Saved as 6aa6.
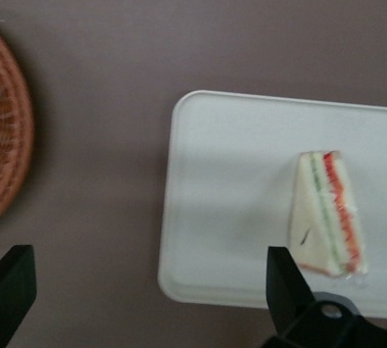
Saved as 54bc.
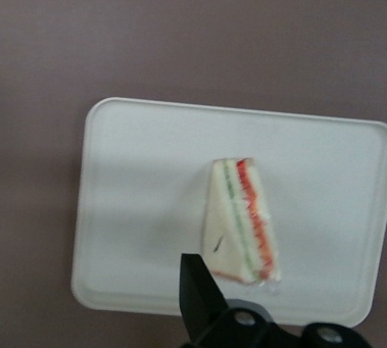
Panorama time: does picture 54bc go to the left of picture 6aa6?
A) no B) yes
A
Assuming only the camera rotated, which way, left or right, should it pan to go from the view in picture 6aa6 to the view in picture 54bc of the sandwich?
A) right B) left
A
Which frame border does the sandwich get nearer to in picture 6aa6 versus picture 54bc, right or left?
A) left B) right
B
